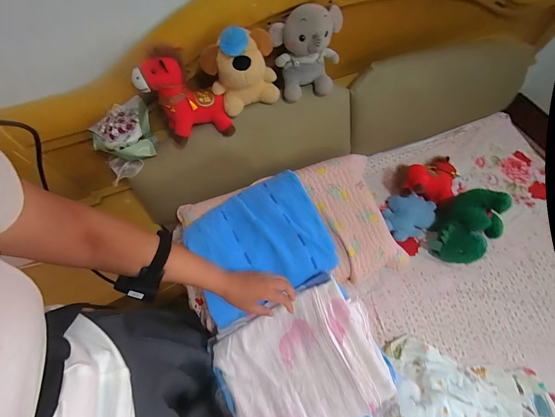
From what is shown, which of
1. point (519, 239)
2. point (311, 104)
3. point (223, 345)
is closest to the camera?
point (223, 345)

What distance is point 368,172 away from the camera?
112.5 centimetres

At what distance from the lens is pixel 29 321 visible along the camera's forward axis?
0.730ft

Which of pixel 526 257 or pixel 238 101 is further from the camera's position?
pixel 526 257

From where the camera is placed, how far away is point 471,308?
89.9cm

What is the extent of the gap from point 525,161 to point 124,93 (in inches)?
59.82

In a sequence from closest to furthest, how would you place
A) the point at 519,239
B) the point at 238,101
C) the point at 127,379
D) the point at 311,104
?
the point at 127,379 → the point at 238,101 → the point at 311,104 → the point at 519,239

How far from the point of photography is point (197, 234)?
717 millimetres

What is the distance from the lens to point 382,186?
1075mm

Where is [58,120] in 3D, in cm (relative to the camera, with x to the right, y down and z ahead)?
(-60.1, -24.0, 75.5)

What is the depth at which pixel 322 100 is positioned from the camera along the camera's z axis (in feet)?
2.96

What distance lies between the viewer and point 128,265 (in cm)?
42.3

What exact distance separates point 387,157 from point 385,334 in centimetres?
67.0

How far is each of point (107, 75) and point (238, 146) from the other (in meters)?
0.39

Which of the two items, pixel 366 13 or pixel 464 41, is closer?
pixel 366 13

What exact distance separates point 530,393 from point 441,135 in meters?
0.92

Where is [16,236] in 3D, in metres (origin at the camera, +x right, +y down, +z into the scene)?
(-0.268, 0.029, 0.282)

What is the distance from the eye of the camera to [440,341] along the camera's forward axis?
0.86 m

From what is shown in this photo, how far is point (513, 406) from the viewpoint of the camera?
2.498 feet

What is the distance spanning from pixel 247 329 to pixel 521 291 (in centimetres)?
93.7

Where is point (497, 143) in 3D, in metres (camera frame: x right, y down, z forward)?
(0.948, -0.280, 1.186)

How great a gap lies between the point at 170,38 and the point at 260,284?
0.67m

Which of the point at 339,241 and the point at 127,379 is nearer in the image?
the point at 127,379
